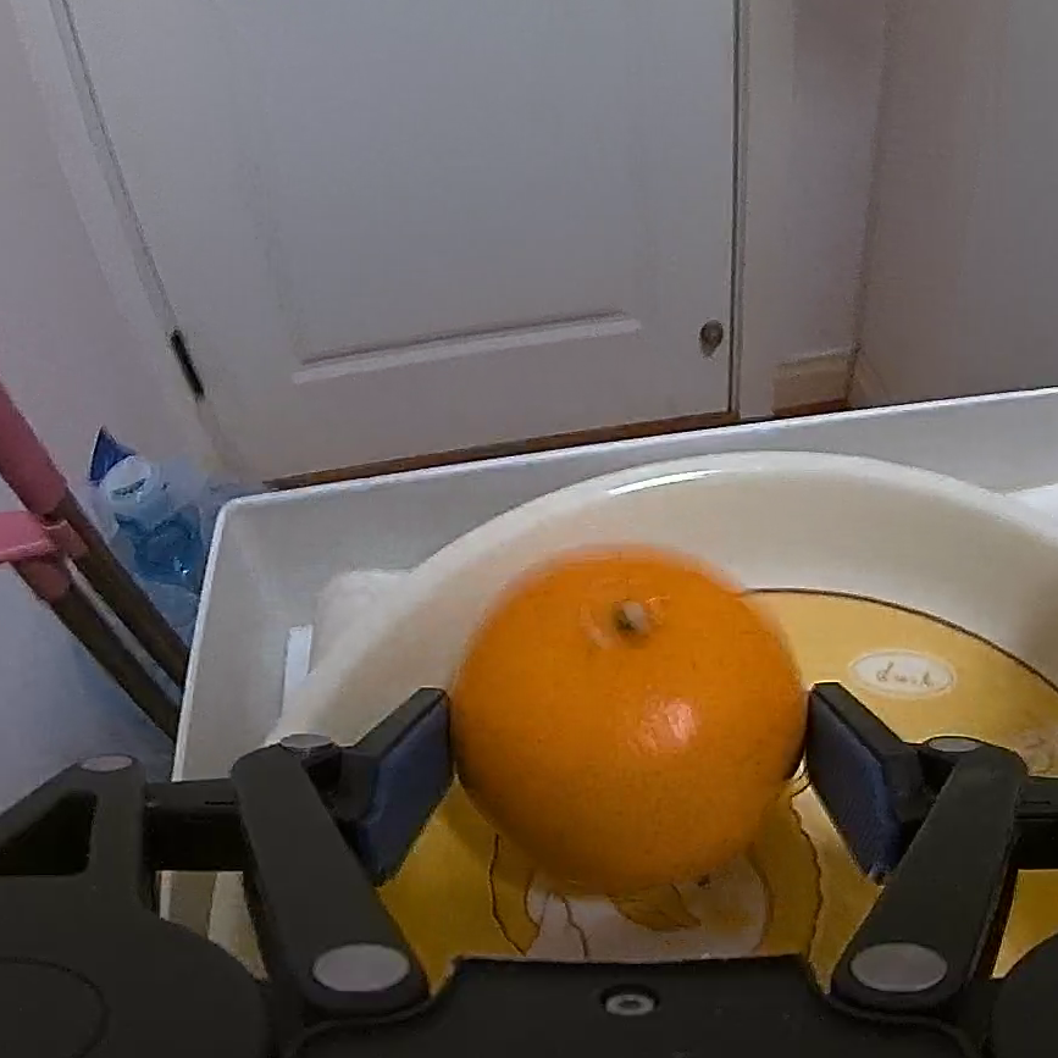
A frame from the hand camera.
How far off is the small orange located at column 626, row 702 from whoever took this picture? 126 mm
20 mm wide hole, the small orange located at column 626, row 702 pass or not
Return a boolean. false
